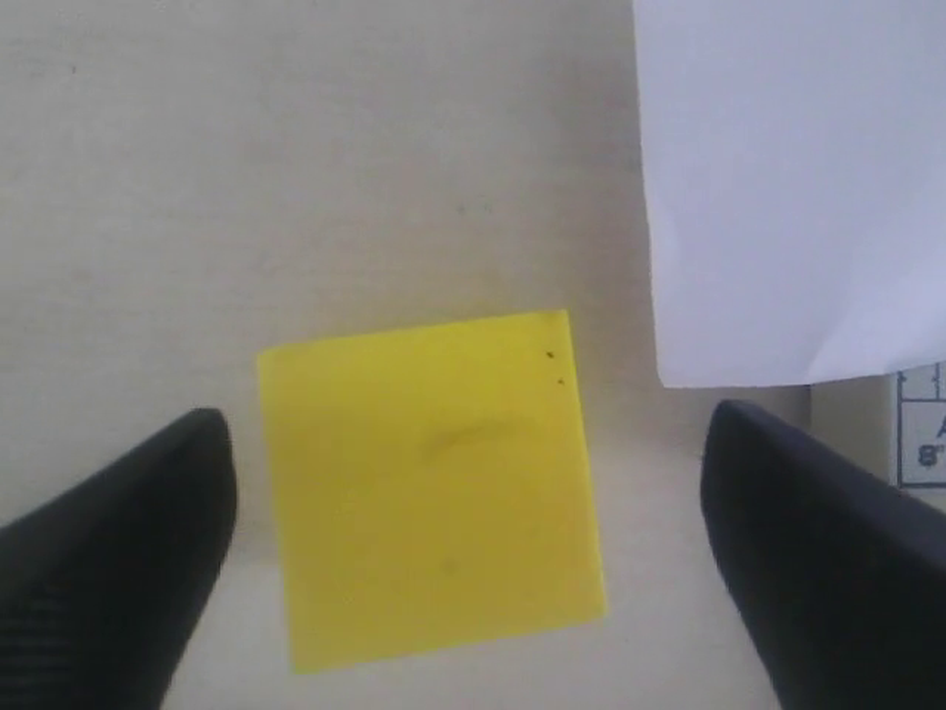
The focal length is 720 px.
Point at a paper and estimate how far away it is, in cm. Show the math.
Pixel: (435, 503)
Endpoints: (408, 331), (451, 643)
Apparent size = sqrt((451 - 408)^2 + (643 - 331)^2) = 315 px
Actual size ≈ 5.6 cm
Distance = focal length * actual size / apparent size = 720 * 5.6 / 315 = 12.8 cm
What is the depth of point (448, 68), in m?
0.21
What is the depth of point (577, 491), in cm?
13.4
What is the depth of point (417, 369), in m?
0.13
